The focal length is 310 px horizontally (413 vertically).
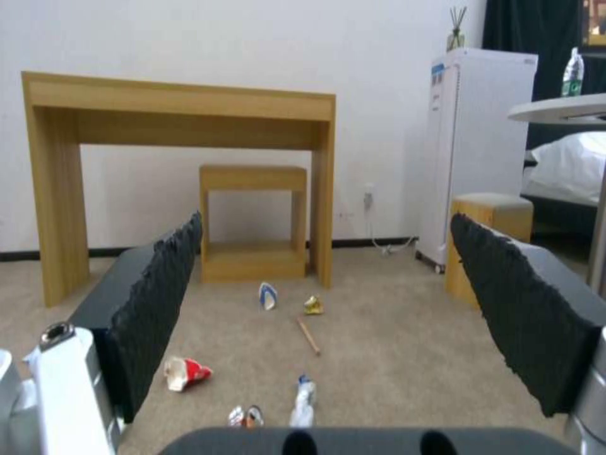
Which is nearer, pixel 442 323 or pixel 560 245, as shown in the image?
pixel 442 323

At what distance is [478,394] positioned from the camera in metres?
0.978

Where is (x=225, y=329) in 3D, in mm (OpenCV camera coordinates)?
(-324, 318, 1251)

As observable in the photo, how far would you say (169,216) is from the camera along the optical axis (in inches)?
79.20

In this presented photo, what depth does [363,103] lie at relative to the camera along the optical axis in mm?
2222

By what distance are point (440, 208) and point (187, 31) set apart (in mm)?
1800

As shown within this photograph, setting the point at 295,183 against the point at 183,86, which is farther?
the point at 295,183

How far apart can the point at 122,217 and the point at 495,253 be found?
7.310ft

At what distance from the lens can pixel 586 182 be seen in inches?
81.07

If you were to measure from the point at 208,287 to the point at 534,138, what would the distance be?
273.9cm

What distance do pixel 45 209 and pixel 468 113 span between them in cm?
218.3

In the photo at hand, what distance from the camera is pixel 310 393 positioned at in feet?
2.855

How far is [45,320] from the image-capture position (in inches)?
49.60

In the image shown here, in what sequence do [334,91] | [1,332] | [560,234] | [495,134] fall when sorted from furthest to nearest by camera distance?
1. [560,234]
2. [334,91]
3. [495,134]
4. [1,332]

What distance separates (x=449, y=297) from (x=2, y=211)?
8.510 feet

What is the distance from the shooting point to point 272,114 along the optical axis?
1475mm

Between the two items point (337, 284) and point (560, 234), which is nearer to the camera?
point (337, 284)

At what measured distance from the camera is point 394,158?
232.7 centimetres

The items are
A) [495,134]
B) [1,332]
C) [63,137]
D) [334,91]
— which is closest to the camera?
[1,332]

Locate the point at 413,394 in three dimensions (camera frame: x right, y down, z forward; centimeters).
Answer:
(35.4, 40.2, 96.6)

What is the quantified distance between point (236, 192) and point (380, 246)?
1139 millimetres

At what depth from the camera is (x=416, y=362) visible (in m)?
1.108

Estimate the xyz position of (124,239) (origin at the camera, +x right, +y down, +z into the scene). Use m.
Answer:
(-1.166, 0.060, 1.966)
